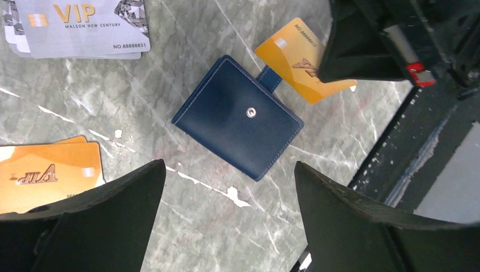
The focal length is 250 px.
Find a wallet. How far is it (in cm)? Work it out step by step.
Location: (232, 115)
Endpoints: (201, 80), (286, 146)
Size in pixels = sqrt((286 - 201)**2 + (146 - 80)**2) = 108 px
Physical size ~ 10.4 cm
Depth = focal length * physical size / size in pixels = 250 * 10.4 / 108 = 24.1 cm
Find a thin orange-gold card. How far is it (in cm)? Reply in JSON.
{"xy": [290, 52], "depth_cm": 21.1}
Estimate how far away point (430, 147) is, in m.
0.318
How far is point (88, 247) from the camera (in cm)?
7.5
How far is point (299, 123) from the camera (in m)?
0.243
